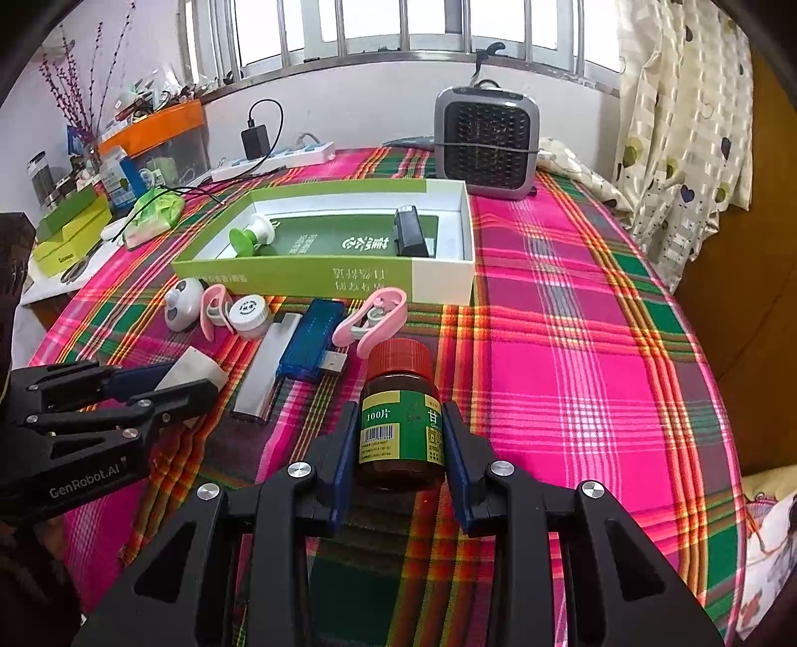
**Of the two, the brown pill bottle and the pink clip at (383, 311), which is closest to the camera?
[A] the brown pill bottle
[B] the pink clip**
A

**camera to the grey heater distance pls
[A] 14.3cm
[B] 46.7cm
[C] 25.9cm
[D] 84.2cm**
C

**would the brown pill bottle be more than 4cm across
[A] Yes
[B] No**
B

